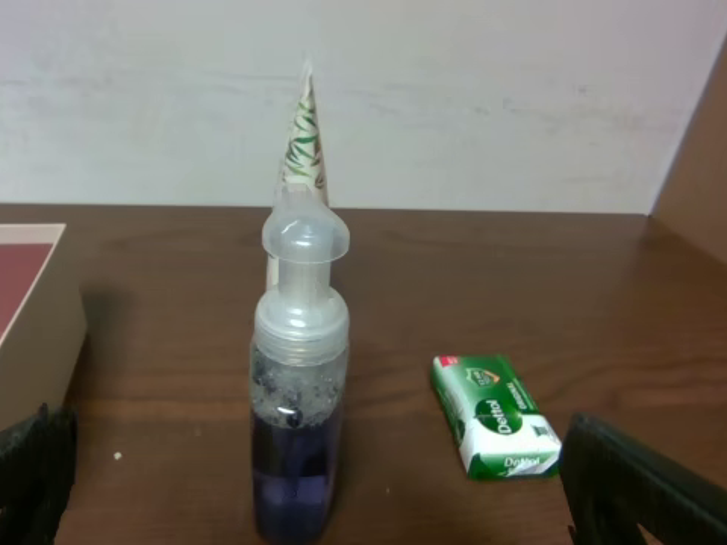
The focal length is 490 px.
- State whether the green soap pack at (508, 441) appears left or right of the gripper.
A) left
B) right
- B)
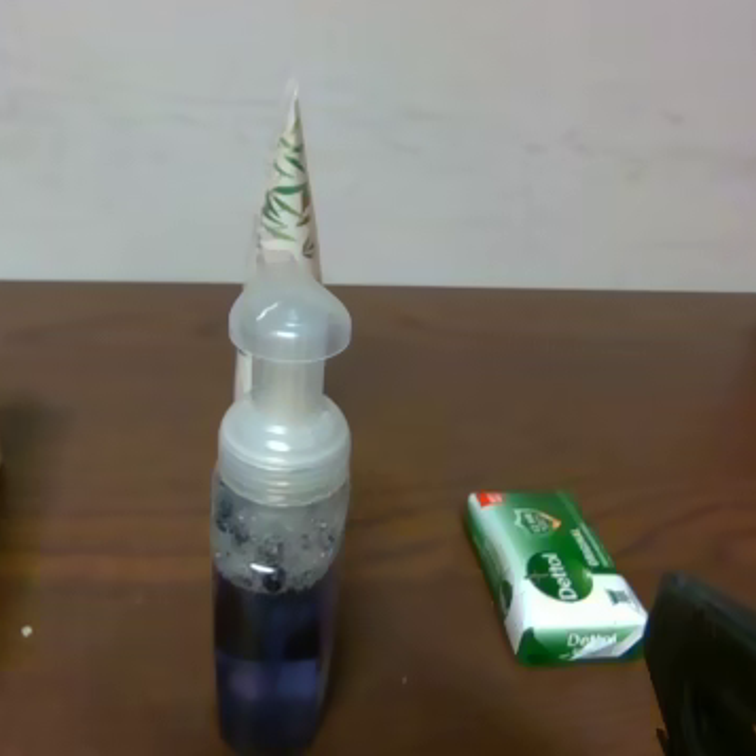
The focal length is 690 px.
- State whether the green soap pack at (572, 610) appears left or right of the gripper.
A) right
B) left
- A)
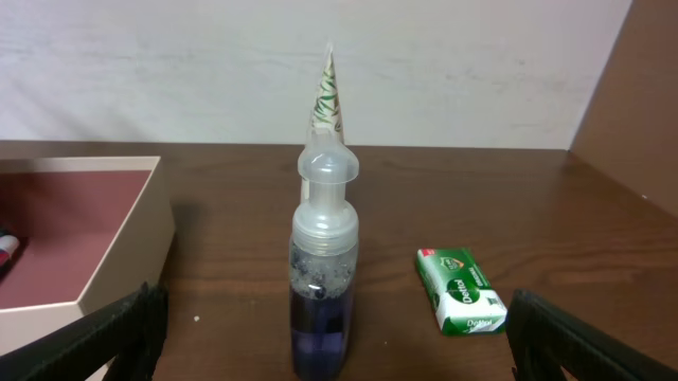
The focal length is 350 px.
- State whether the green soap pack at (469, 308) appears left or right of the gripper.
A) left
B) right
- B)
